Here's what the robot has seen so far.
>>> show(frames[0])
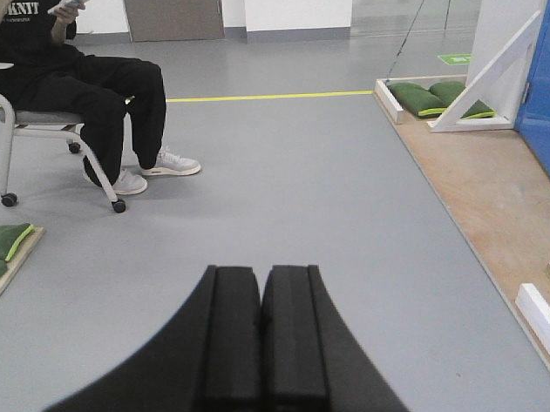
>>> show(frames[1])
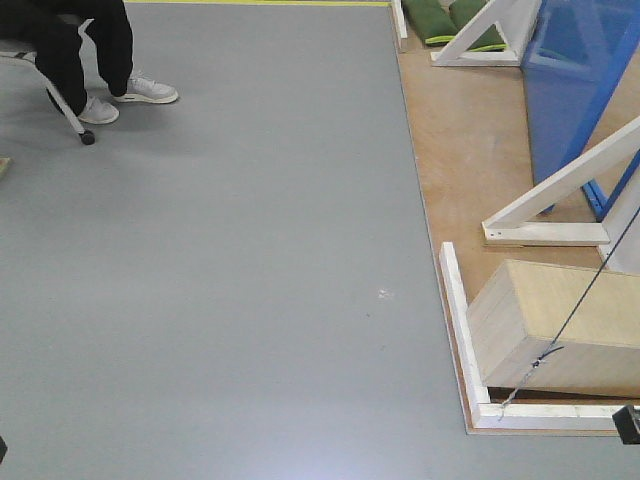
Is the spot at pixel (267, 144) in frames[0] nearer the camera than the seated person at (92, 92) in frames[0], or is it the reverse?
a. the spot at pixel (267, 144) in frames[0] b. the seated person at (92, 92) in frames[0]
b
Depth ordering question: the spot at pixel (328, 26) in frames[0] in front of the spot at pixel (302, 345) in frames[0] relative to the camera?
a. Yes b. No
b
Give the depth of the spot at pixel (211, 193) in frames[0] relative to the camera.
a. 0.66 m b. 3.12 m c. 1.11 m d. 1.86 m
d
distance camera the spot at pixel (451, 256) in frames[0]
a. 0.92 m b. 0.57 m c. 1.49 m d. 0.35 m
c
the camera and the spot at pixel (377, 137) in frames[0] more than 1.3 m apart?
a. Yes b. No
a
